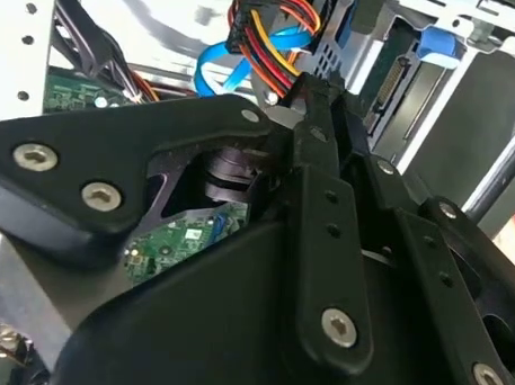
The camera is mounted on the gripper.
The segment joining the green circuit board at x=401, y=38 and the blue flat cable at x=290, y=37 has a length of 61 mm.
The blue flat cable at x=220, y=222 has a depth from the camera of 384 mm.
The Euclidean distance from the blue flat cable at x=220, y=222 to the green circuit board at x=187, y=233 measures 36 mm.
